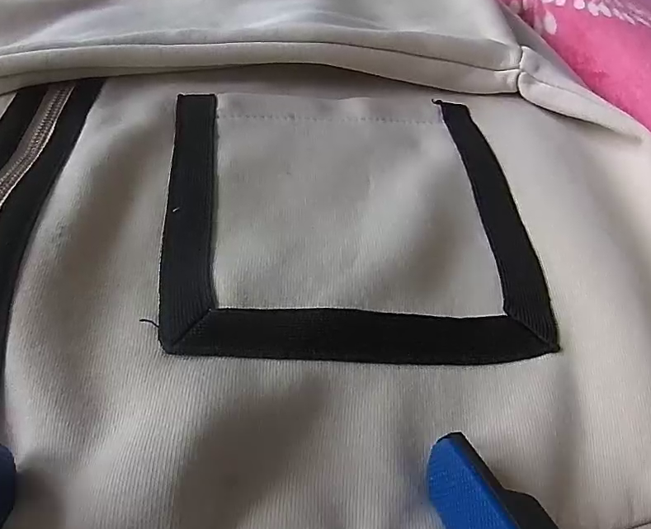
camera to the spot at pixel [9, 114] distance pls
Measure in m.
approx. 0.183 meters

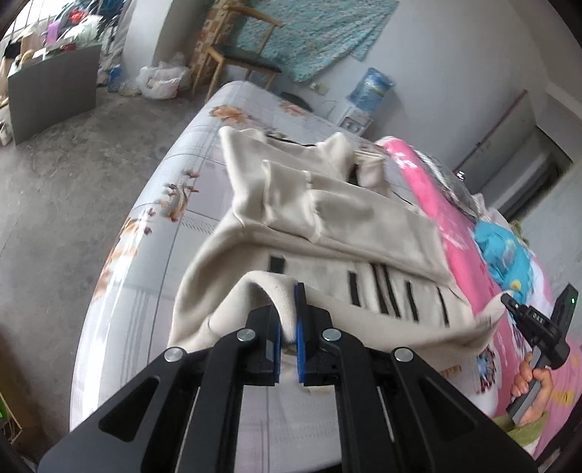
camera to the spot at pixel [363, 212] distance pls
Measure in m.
approx. 0.373 meters

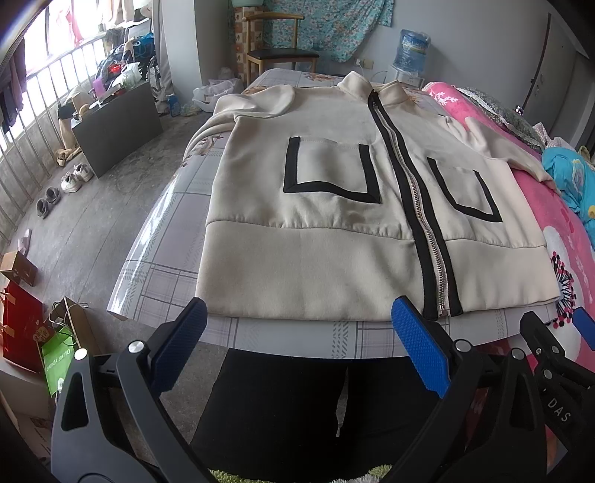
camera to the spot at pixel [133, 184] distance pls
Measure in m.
approx. 0.944 meters

